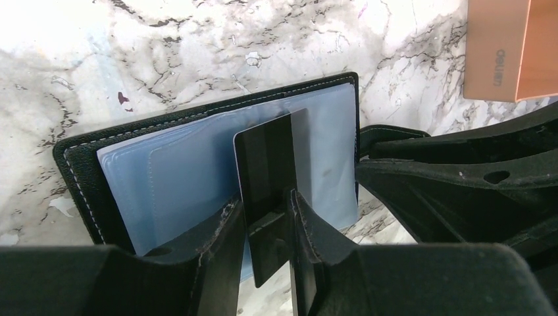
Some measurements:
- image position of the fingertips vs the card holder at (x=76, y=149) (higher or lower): Lower.
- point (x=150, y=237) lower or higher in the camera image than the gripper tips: Lower.
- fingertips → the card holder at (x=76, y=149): 8 cm.
